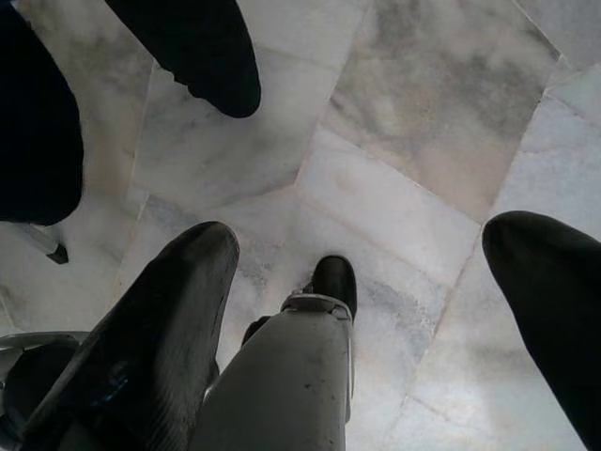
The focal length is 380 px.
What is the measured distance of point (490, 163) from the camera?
22.56 inches

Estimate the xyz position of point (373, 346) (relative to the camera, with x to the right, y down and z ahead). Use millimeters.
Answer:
(117, 198, 602)

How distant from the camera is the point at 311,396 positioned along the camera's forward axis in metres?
0.152

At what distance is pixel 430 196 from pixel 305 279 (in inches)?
9.25

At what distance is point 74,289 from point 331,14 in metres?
0.619

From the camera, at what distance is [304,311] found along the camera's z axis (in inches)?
11.86

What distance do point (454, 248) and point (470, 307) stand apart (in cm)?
9.7

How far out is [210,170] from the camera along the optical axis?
60.7 cm

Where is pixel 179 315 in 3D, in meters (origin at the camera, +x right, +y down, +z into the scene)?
(-0.021, 0.016, 0.064)

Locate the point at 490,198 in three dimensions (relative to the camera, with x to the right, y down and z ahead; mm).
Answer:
(292, -37, 576)

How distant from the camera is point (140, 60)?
60.7 centimetres

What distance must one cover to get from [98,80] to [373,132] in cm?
45.6

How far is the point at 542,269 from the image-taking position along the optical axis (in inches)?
3.07

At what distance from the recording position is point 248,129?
0.598 meters

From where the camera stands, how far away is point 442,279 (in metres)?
0.587

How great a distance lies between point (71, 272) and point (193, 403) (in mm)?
673

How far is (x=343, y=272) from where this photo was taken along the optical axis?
1.829ft

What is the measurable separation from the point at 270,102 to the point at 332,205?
189mm
